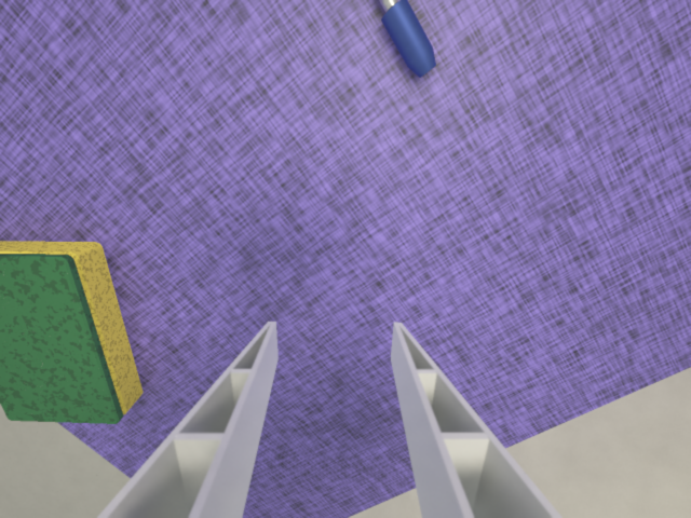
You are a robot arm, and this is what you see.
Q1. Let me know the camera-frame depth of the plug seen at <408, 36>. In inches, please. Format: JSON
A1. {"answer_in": 5.6}

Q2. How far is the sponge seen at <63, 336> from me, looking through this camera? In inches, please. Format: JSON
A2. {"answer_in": 7.3}

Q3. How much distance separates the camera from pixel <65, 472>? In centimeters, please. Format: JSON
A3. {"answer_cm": 152.9}

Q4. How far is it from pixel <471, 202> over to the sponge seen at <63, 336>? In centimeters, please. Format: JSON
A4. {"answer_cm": 23.6}

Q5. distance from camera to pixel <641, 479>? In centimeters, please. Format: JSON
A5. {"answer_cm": 31.3}

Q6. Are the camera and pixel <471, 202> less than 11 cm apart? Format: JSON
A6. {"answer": false}

